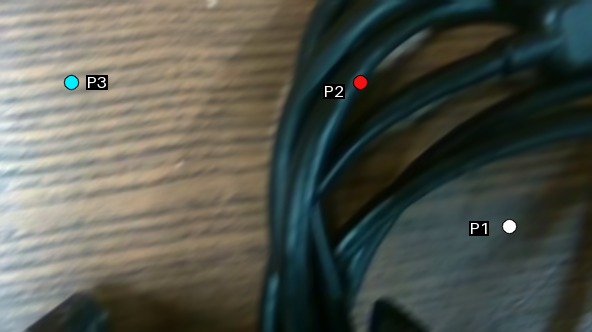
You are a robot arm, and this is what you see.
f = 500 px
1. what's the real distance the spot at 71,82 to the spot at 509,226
3.9 inches
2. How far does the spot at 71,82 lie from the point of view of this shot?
3.6 inches
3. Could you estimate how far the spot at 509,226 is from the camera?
4.7 inches
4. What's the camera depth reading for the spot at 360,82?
3.8 inches
